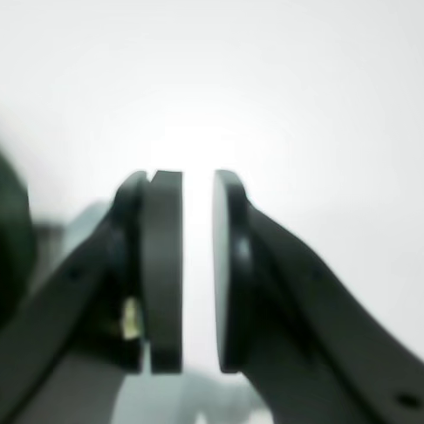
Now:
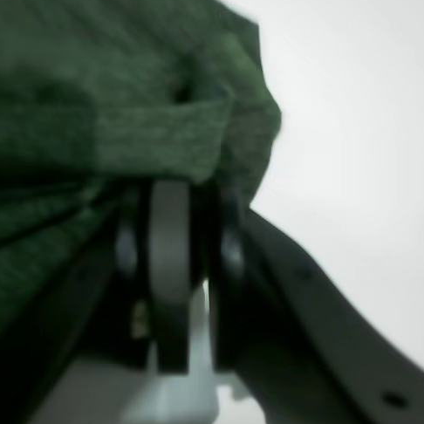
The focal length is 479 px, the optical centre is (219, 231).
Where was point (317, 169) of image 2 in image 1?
[122, 118]
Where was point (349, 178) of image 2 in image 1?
[151, 120]
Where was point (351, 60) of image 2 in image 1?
[129, 32]
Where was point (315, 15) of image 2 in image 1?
[93, 4]
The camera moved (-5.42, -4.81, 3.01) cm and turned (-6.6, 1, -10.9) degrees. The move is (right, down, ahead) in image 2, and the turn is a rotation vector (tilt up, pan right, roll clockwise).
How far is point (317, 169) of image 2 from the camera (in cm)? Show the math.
Same point in image 1: (122, 118)
Lens distortion: small
Without the rotation = (122, 118) rotated by (6.6, -1, 10.9) degrees = (139, 40)
Disparity in x = 139 − 317 = -178 px
Pixels from centre = 139 − 219 = -80 px
Depth = (focal length × move right − pixels from centre × move ahead) / disparity = (479 × (-5.42) − (-80) × 3.01) / (-178) = (-2596.18 − (-240.8)) / (-178) = -2355.38 / (-178) = 13.2 cm
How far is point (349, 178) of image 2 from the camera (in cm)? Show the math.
Same point in image 1: (151, 120)
Lens distortion: small
Without the rotation = (151, 120) rotated by (6.6, -1, 10.9) degrees = (168, 48)
Disparity in x = 168 − 349 = -181 px
Pixels from centre = 168 − 219 = -51 px
Depth = (focal length × move right − pixels from centre × move ahead) / disparity = (479 × (-5.42) − (-51) × 3.01) / (-181) = (-2596.18 − (-153.51)) / (-181) = -2442.67 / (-181) = 13.5 cm
